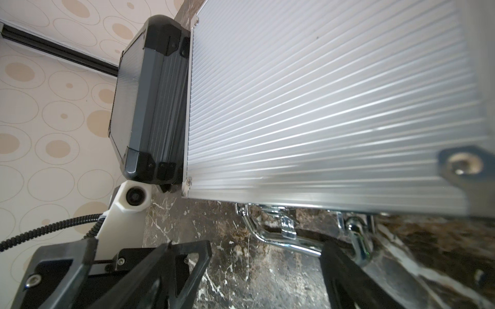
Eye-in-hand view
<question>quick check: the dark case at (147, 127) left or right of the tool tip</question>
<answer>Left</answer>
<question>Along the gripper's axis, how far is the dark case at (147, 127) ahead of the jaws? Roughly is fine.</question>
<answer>0.16 metres</answer>
